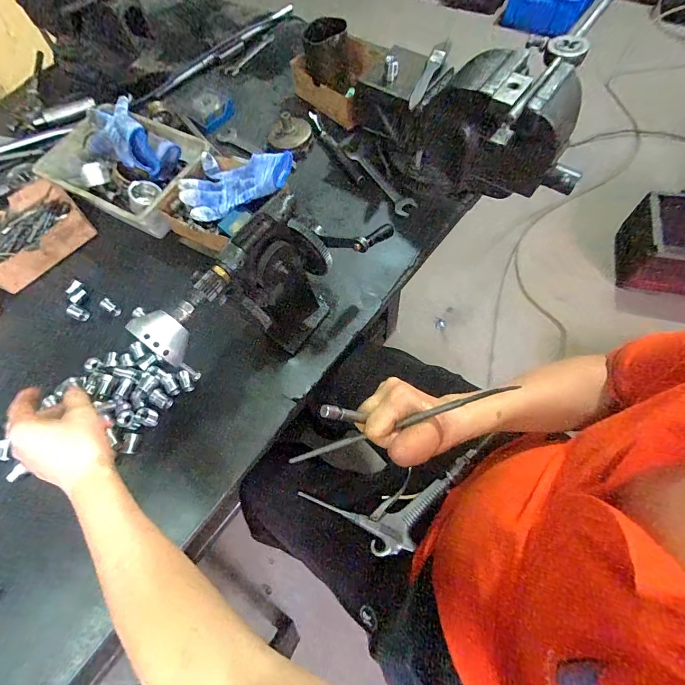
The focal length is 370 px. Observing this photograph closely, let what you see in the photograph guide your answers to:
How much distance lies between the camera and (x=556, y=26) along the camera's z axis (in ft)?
6.21

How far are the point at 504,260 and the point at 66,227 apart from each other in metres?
1.24

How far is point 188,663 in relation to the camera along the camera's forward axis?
0.21 metres

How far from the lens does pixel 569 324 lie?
116.9 centimetres

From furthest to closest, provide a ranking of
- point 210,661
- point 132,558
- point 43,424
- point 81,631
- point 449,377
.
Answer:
point 449,377 > point 81,631 > point 43,424 > point 132,558 > point 210,661

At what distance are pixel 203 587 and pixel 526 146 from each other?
1.929ft

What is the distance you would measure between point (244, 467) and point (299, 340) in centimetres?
17.2

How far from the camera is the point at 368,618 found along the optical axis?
1.545 feet

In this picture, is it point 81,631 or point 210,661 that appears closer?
point 210,661

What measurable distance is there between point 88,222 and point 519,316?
1.13m

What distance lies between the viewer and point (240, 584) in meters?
0.87

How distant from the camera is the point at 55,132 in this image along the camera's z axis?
2.277ft

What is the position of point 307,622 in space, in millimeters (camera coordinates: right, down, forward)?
(-84, 660, 860)

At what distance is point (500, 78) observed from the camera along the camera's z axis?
454 mm

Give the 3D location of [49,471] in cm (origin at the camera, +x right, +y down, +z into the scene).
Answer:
(-25.5, 11.2, 30.6)

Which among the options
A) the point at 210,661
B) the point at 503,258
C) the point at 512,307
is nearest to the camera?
the point at 210,661

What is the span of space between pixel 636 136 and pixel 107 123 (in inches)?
70.23

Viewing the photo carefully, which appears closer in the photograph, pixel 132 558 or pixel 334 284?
pixel 132 558

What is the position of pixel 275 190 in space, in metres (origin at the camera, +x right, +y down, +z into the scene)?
(-0.096, -0.214, 0.516)

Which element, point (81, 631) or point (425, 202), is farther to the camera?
point (425, 202)

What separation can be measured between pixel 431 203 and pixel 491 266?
0.79 meters

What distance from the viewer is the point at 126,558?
25.9 centimetres

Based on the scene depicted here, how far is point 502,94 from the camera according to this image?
0.44 metres
